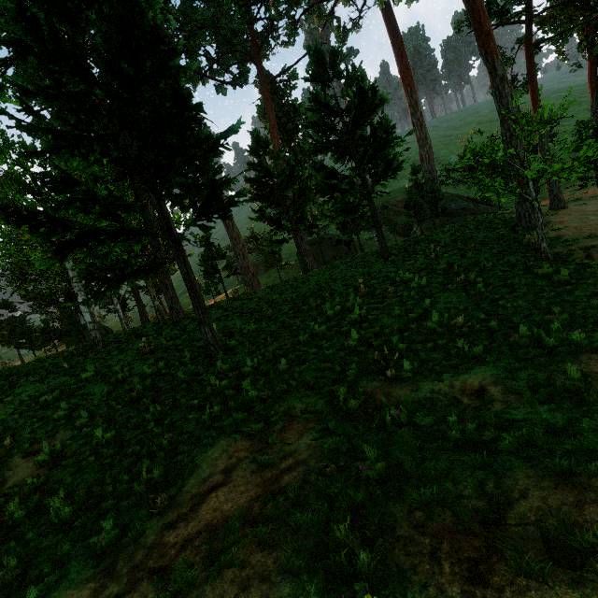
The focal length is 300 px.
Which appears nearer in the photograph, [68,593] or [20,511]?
[68,593]

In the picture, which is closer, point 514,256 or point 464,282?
point 464,282

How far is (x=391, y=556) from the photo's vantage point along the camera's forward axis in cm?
296

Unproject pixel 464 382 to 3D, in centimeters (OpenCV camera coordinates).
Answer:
(328, 166, 592)

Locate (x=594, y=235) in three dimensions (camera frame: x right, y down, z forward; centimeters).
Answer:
(1194, -255, 1207)

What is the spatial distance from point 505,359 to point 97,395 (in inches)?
487

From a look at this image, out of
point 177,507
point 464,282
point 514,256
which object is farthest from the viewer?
point 514,256

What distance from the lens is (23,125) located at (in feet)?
28.4

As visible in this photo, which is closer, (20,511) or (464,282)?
(20,511)

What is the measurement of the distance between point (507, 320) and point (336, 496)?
6.83 meters

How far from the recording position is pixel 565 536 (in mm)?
2670

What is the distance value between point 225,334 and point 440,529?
1131 centimetres

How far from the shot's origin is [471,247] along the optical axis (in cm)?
1438

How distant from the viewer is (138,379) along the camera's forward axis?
10102mm

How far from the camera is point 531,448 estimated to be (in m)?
3.79

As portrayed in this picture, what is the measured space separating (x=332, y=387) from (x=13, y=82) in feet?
41.7

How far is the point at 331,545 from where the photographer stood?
317 centimetres

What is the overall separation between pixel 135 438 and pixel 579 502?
8235 millimetres

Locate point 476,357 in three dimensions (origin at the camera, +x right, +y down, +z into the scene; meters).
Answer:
(3.94, 1.29, 6.62)

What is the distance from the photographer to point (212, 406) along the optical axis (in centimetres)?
779

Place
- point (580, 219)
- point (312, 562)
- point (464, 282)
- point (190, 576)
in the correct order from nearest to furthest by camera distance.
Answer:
point (312, 562) → point (190, 576) → point (464, 282) → point (580, 219)

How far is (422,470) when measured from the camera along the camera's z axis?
402cm

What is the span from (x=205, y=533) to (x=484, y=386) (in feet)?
17.2
